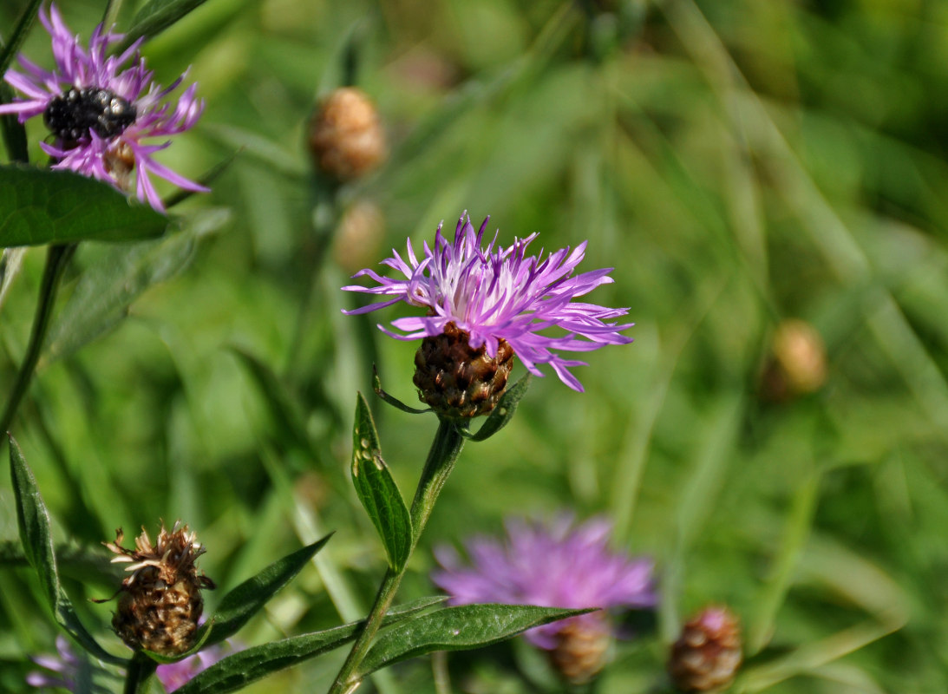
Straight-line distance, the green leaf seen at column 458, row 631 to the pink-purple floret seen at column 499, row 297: 5cm.
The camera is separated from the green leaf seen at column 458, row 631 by 19cm.
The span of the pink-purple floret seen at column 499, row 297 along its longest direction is 4cm.
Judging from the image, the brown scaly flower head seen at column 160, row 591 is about 2cm long.
